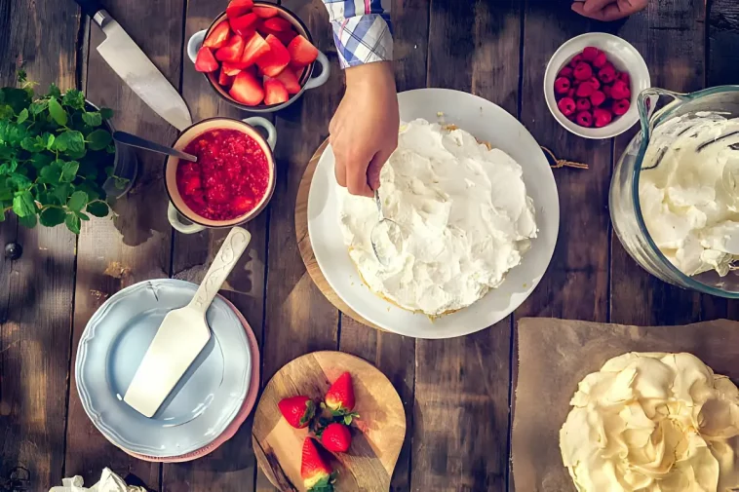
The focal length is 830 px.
Query: Not the length, the width: how wide is the white cake server near (183, 332)?
Result: 0.055 m
Query: Hey, how wide's the bowl of raspberries near (596, 85)?
Result: 0.122 m
Query: Quick check: width of the light blue plate near (187, 397)?
Result: 0.208 m
Query: Judging by the image, how wide do you think the small white bowl near (621, 64) is?
Result: 0.119 m
Query: how far the small white bowl near (621, 64) from the bowl of raspberries near (596, 85)
Result: 0.044 m
Query: Before I do anything, I need to know how wide the bowl of red sauce near (220, 173) is.
Result: 0.126 m
